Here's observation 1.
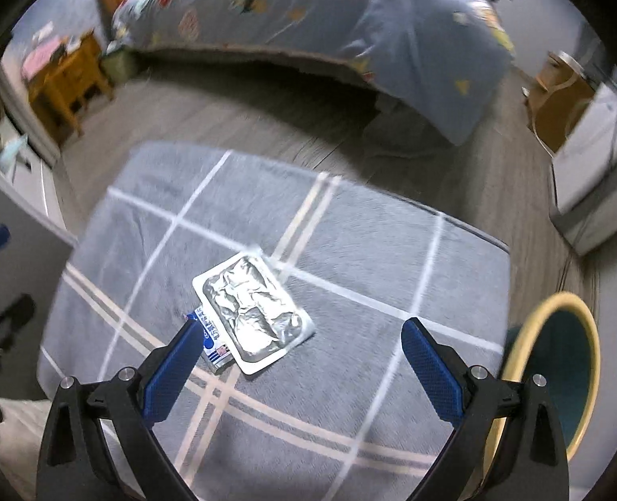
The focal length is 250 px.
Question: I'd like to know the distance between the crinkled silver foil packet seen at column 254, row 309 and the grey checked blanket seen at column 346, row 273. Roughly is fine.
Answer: Roughly 0.08 m in a straight line.

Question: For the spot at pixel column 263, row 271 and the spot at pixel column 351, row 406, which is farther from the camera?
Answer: It's the spot at pixel column 263, row 271.

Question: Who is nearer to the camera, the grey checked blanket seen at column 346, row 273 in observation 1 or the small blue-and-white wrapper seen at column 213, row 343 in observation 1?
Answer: It's the small blue-and-white wrapper.

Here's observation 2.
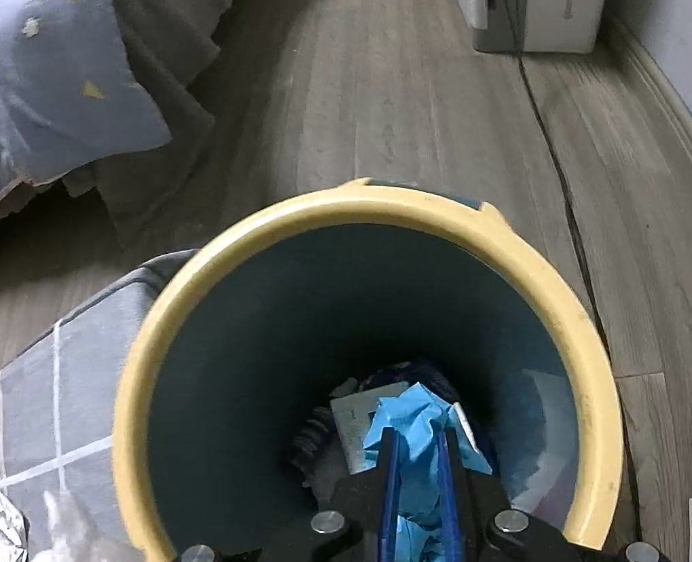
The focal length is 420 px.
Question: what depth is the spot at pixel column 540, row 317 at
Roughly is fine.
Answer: About 0.18 m from the camera.

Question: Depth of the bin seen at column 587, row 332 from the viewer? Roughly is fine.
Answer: That's 0.16 m.

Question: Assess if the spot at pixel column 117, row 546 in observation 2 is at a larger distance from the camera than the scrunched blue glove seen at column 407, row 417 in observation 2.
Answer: yes

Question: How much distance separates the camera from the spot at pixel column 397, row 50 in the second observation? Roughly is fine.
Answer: The spot at pixel column 397, row 50 in the second observation sits about 0.71 m away.

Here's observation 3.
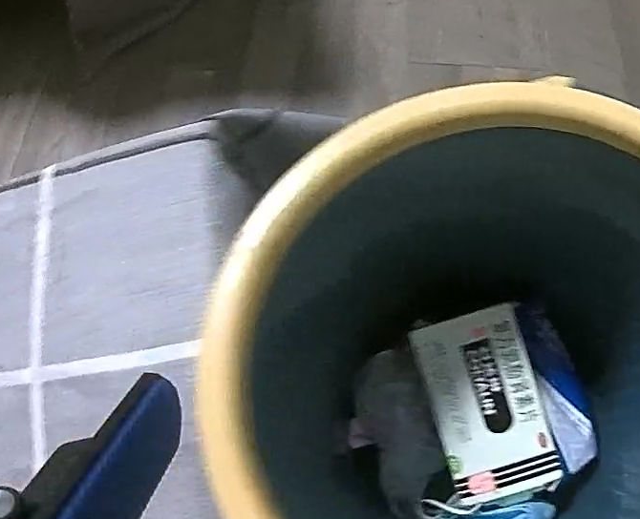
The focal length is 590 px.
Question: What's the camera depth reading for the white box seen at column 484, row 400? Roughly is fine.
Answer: Looks like 0.37 m.

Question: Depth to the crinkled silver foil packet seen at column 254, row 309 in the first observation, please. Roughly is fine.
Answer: Maybe 0.19 m.

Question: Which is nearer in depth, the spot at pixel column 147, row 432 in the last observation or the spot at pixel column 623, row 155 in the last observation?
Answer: It looks like the spot at pixel column 147, row 432 in the last observation is nearer.

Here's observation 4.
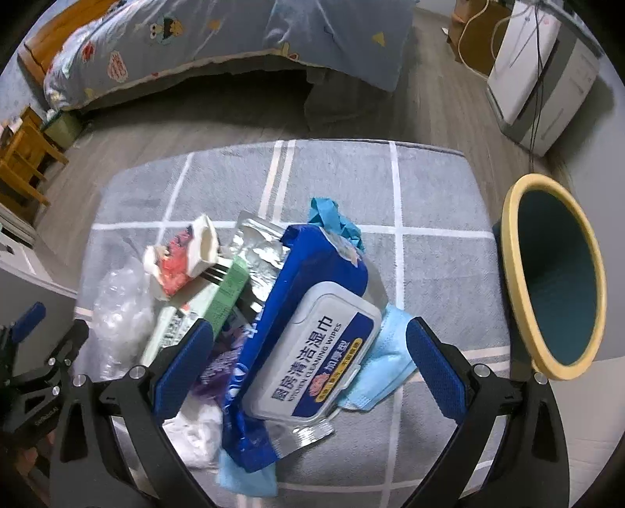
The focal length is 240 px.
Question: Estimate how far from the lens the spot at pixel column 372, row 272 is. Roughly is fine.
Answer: Somewhere near 0.15 m.

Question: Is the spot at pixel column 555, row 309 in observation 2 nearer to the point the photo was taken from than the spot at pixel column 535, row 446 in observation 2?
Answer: yes

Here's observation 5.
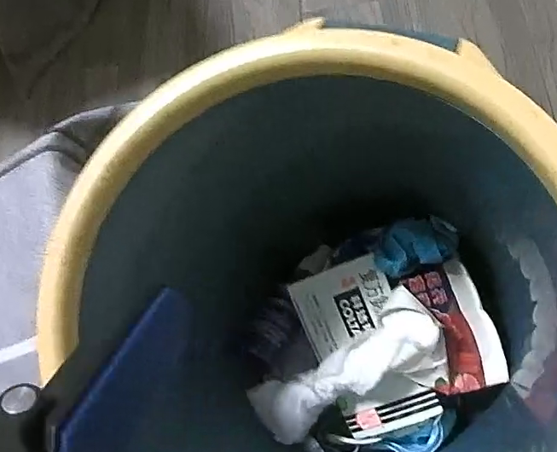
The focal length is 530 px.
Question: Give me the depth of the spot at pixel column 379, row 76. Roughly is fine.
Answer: 0.22 m or so.

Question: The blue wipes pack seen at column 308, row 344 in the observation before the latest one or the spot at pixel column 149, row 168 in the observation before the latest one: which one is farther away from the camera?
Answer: The spot at pixel column 149, row 168 in the observation before the latest one.

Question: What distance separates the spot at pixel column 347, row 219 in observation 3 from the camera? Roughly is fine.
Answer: It's about 0.27 m away.

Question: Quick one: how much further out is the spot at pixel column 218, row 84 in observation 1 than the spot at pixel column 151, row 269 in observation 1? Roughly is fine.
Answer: Just about 0.53 m.

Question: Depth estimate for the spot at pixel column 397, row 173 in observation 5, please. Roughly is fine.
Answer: Depth: 0.30 m.

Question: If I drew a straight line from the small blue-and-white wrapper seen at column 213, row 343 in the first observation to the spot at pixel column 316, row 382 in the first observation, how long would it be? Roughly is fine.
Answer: roughly 0.09 m

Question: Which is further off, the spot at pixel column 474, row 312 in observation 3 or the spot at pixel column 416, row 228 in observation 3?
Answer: The spot at pixel column 474, row 312 in observation 3.

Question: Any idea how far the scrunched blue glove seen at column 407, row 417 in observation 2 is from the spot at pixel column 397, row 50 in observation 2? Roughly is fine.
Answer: About 0.77 m.

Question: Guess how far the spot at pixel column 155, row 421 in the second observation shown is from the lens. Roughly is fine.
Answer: Somewhere near 0.22 m.

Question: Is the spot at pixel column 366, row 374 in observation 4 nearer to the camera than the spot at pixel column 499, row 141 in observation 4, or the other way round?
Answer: The spot at pixel column 366, row 374 in observation 4 is closer.

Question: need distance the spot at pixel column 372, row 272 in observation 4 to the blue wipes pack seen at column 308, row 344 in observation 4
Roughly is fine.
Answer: The distance is about 0.06 m.

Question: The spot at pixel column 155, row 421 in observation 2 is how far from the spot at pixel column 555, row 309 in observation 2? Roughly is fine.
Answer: Around 0.22 m.

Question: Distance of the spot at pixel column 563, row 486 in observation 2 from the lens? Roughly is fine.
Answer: 0.16 m or so.

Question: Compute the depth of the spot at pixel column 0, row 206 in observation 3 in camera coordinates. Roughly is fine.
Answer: 0.32 m, roughly.

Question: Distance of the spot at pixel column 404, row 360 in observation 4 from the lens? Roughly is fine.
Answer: It's roughly 0.15 m from the lens.

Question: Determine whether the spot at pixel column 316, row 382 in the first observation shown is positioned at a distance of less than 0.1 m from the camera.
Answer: no

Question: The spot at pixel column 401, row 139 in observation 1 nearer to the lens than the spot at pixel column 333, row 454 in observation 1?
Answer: no

